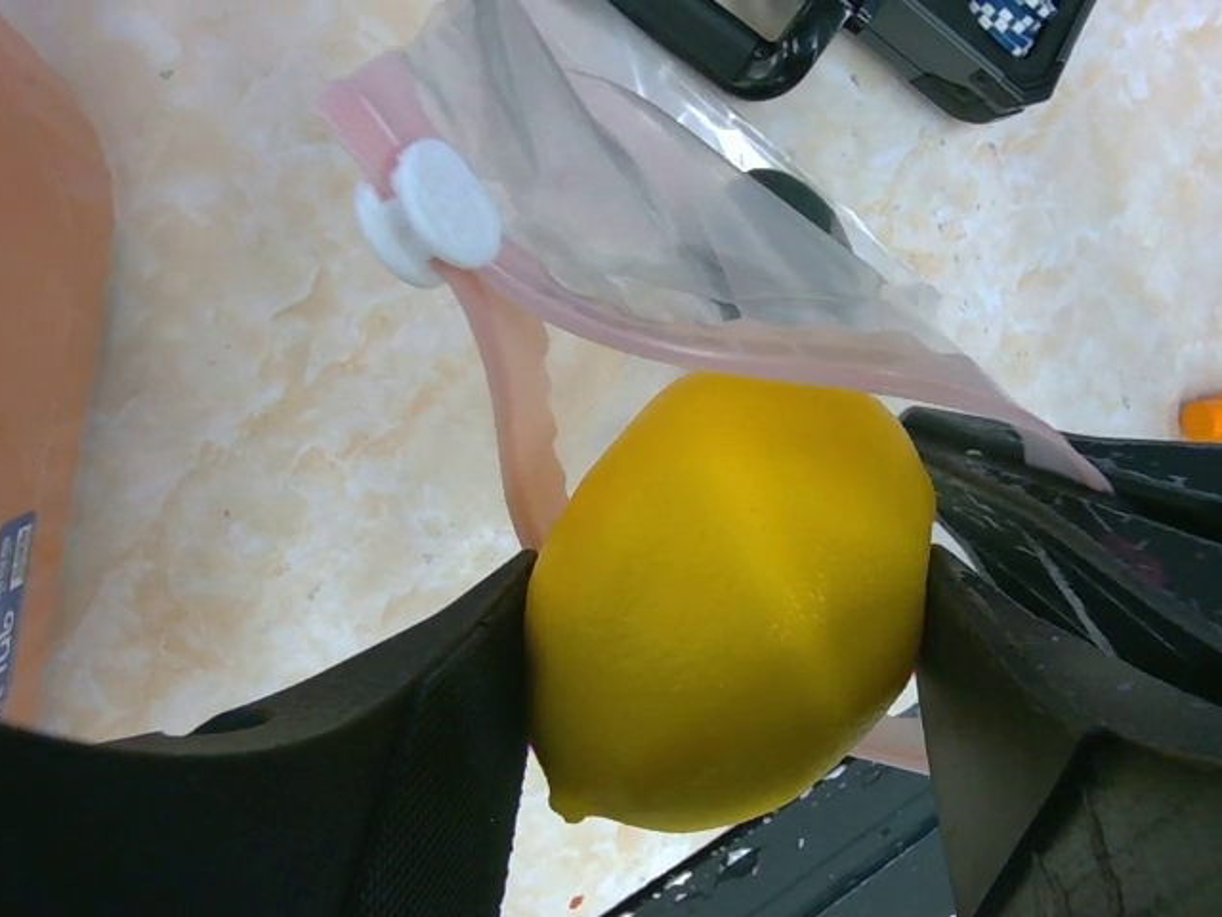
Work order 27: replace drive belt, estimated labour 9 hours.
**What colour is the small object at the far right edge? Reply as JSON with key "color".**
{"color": "orange"}

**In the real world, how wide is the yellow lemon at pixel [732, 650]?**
0.060 m

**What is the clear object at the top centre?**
It is a clear plastic bag with a pink zip seal.

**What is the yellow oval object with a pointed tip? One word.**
Lemon

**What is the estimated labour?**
The estimated labour is 9 hours.

